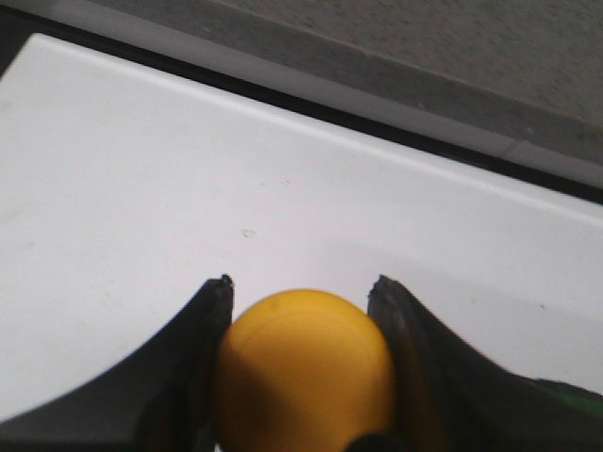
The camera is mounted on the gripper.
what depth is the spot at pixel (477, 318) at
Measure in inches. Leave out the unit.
13.6
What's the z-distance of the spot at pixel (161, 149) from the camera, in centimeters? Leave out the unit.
36.7
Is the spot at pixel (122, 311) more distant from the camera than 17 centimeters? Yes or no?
yes
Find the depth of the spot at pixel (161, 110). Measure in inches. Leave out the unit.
15.0
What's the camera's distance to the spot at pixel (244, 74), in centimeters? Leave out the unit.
38.2
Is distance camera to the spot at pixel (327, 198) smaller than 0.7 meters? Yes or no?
yes
